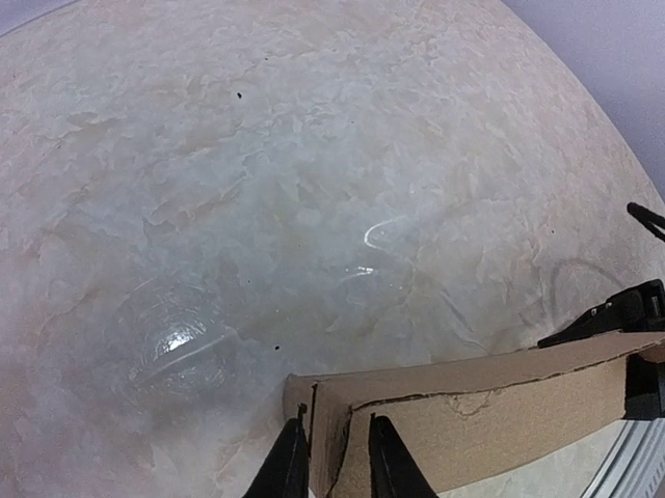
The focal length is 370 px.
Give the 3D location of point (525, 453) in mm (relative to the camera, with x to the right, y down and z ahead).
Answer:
(85, 90, 130)

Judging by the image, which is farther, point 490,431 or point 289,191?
point 289,191

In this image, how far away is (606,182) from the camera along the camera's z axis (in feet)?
1.241

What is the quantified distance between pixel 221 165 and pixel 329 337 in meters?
0.140

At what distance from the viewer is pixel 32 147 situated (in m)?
0.213

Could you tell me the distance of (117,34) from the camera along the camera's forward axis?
0.270 m

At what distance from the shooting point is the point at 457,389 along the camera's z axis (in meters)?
0.119

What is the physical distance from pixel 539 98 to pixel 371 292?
14.39 inches

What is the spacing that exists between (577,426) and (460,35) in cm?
45.0

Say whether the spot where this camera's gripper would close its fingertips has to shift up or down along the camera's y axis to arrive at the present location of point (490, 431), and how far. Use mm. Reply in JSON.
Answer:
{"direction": "down", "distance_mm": 22}

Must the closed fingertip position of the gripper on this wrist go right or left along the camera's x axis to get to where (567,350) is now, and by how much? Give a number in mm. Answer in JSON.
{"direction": "right", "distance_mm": 112}

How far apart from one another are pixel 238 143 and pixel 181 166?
0.046 m

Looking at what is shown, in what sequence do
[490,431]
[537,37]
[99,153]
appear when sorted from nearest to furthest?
[490,431] → [99,153] → [537,37]

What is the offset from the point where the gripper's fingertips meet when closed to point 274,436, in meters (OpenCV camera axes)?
(-0.036, 0.059, 0.101)

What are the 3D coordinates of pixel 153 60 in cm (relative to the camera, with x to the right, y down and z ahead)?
(-16.0, -16.7, 26.8)

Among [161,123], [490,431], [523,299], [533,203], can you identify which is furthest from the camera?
[533,203]

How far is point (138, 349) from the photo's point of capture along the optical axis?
0.632 ft

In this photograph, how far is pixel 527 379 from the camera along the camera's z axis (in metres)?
0.123

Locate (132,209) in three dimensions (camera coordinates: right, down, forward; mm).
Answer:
(-135, -27, 221)

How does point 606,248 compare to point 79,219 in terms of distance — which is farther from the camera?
point 606,248

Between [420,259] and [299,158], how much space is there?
0.116 metres

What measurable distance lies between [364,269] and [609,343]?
162 mm

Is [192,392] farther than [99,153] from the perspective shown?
No

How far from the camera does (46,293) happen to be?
7.30 inches

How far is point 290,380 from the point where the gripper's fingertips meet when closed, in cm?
12.1

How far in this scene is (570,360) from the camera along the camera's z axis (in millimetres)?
137

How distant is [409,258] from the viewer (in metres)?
0.260
